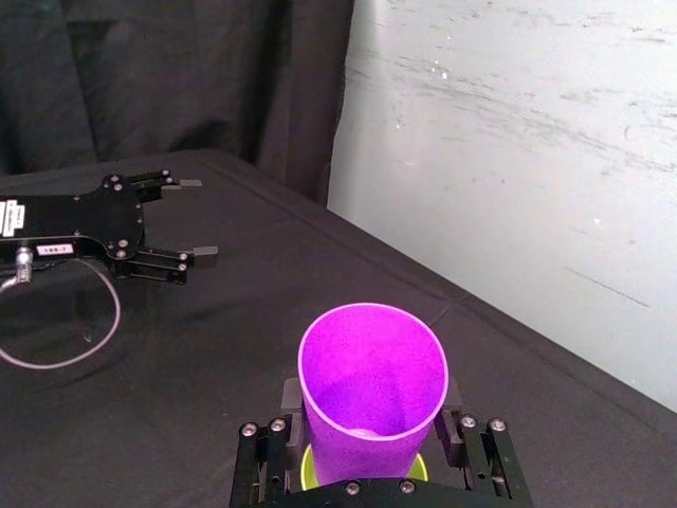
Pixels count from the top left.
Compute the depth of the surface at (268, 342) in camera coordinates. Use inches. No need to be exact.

Approximately 15 inches

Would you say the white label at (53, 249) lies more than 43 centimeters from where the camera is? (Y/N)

N

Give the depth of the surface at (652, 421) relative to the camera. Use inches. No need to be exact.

Approximately 14 inches

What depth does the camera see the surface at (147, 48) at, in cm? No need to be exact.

Approximately 67 centimeters

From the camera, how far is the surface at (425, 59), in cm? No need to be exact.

Approximately 74 centimeters

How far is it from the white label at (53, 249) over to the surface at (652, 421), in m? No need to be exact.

Approximately 0.50 meters

